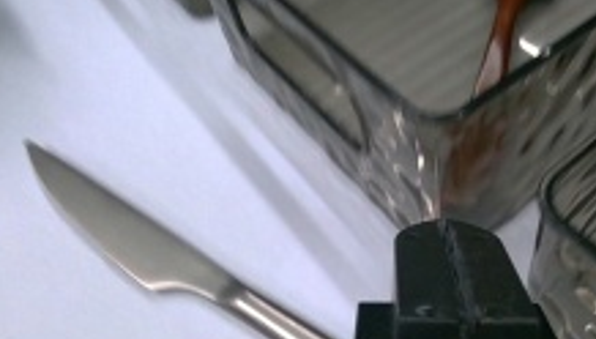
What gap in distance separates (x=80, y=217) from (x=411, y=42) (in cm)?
15.6

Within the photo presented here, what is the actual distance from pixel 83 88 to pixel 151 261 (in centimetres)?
11.3

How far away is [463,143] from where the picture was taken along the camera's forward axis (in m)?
0.150

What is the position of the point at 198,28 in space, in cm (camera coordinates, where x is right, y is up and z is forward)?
(-4.7, 6.7, 30.5)

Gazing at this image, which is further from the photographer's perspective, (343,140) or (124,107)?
(124,107)

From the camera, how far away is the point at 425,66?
0.838 feet

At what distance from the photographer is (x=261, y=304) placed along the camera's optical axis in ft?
0.660

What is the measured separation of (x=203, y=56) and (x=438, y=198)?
16.1 centimetres

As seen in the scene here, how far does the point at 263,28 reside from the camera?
9.06 inches

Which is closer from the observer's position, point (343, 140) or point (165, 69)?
point (343, 140)

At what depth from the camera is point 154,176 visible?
0.831ft

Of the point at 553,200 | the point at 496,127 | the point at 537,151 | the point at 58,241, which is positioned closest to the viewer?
the point at 553,200

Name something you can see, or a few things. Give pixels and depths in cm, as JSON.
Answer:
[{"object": "knife", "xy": [151, 255], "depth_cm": 22.2}]

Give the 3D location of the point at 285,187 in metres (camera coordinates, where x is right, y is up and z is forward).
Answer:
(-0.004, -0.007, 0.234)

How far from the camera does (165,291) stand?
21.9cm

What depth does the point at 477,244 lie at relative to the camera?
88mm

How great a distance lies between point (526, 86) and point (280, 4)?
0.247ft

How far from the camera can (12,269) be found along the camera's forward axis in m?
0.242
